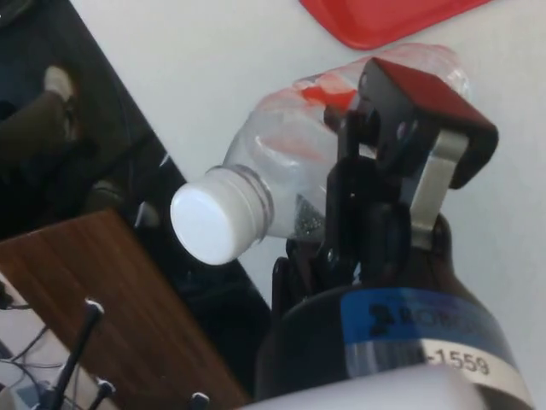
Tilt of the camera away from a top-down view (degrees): 46 deg
